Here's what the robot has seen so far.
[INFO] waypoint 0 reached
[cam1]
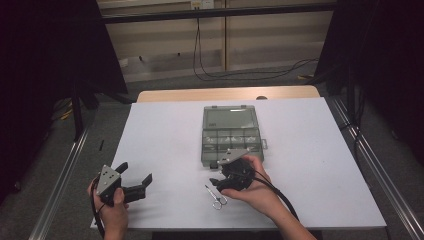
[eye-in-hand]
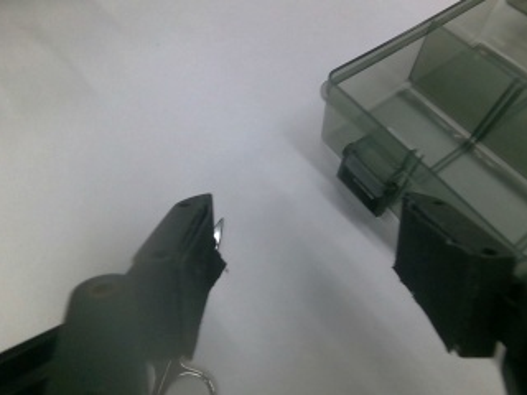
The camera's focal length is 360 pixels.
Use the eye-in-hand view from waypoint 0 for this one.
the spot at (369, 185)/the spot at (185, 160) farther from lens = The spot at (185, 160)
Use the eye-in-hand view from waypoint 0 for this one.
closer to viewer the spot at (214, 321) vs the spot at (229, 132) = The spot at (214, 321)
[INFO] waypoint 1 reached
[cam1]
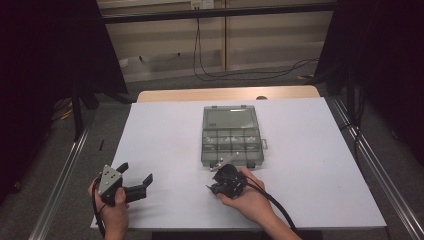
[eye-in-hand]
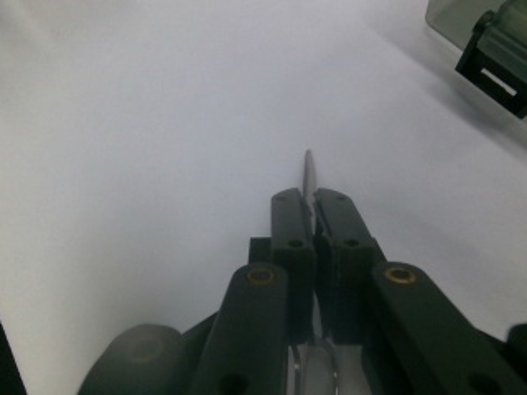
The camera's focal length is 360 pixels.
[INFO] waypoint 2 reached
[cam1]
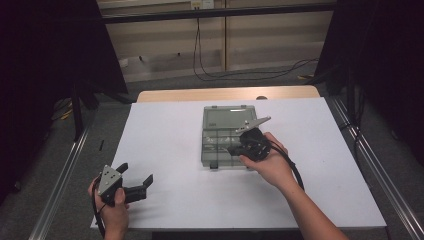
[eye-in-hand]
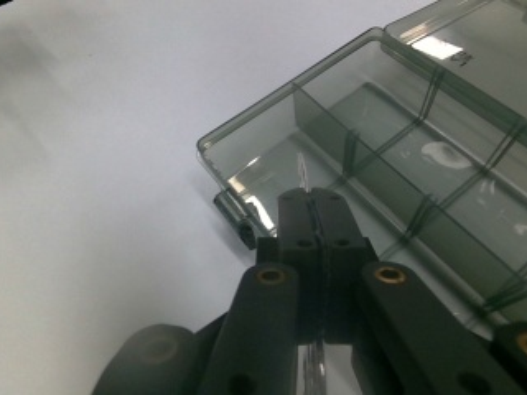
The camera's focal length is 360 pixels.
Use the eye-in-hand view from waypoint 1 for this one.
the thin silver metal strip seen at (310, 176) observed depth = 0.124 m
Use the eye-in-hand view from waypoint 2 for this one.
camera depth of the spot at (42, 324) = 0.195 m
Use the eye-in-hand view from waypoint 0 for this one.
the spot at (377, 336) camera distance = 0.137 m
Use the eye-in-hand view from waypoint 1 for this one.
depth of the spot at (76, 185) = 0.145 m
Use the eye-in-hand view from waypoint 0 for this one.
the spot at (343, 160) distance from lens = 0.153 m
